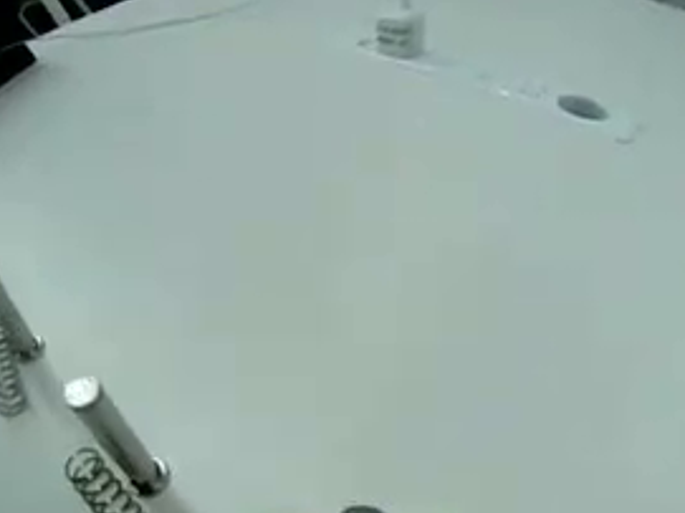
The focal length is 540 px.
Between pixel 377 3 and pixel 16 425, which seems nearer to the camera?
pixel 16 425

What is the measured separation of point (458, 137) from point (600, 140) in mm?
106

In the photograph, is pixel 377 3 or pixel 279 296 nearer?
pixel 279 296

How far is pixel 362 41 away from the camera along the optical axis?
0.484 metres

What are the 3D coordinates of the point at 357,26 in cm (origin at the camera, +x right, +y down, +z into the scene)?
(1.4, -24.2, 52.5)

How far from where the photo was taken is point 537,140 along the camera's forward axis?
1.109ft

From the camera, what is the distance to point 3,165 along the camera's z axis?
355mm

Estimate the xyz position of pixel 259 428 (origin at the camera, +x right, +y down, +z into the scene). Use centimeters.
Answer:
(-3.1, 6.4, 19.0)

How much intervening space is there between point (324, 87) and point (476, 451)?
1.023 feet

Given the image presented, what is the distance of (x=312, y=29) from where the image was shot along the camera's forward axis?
523mm

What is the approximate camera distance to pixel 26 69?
1.733 ft

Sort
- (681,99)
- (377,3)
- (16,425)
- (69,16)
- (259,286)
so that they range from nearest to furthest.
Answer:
1. (16,425)
2. (259,286)
3. (681,99)
4. (377,3)
5. (69,16)

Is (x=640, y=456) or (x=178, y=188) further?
(x=178, y=188)

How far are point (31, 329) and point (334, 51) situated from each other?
356 mm

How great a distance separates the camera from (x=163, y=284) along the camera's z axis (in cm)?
24.9

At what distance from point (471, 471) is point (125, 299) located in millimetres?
174

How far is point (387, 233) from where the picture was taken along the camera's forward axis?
0.270 metres

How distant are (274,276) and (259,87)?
0.222 metres

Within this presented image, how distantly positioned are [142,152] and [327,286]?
187 mm

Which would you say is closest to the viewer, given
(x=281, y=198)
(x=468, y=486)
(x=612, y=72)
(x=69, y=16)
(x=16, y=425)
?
(x=468, y=486)

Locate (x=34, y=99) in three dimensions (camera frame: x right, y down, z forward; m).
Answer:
(-0.307, -0.157, 0.450)

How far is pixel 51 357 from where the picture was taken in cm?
21.6

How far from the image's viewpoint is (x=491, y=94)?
0.393 meters
